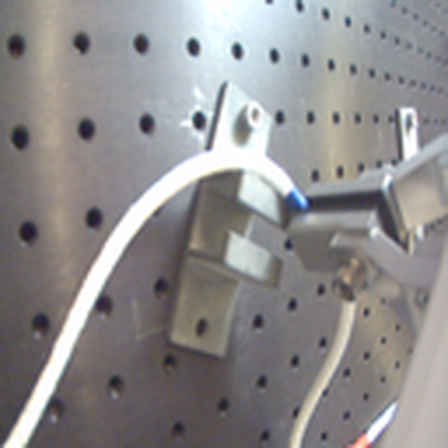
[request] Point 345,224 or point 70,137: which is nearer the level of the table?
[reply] Point 70,137 is lower.
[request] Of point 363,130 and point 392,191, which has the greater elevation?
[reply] It's point 392,191.
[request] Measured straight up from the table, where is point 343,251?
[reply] It's 6.5 centimetres up.
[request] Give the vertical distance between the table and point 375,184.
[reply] Its height is 6.9 centimetres.
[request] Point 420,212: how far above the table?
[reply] Its height is 8.3 centimetres.
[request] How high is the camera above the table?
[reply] The camera is at 13.0 centimetres.
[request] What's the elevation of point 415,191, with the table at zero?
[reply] It's 8.2 centimetres up.
